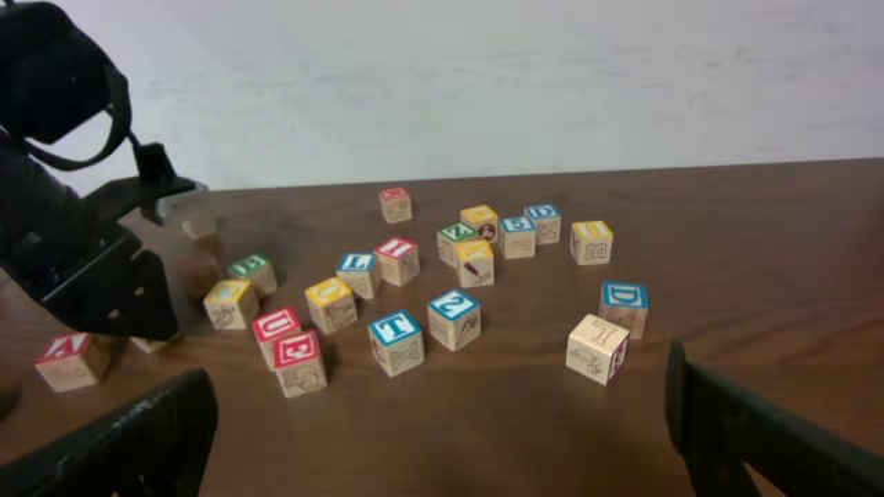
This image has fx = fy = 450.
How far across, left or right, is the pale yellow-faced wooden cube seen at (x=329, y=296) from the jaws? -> 0.088 m left.
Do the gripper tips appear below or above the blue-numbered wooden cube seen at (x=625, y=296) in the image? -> Below.
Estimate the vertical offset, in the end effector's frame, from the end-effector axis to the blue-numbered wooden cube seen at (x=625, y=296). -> 0.100 m down.
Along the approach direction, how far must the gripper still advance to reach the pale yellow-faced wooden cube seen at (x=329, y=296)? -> Around 0.238 m.
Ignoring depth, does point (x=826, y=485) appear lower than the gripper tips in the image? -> Yes.
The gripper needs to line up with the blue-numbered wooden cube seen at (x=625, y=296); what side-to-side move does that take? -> 0.138 m right.
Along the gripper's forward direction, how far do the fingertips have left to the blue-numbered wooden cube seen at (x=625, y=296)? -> Around 0.216 m.
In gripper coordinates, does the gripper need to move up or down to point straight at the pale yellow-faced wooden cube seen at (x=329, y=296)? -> Down.
